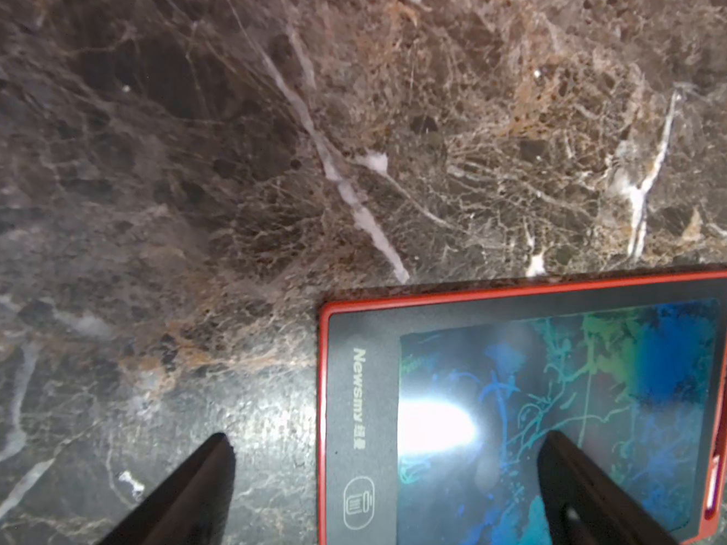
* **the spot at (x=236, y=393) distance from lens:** 12.8 cm
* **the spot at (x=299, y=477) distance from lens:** 14.0 cm
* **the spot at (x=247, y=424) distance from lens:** 13.1 cm
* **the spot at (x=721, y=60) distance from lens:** 15.3 cm
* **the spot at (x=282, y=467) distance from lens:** 13.8 cm
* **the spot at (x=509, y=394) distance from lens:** 15.1 cm
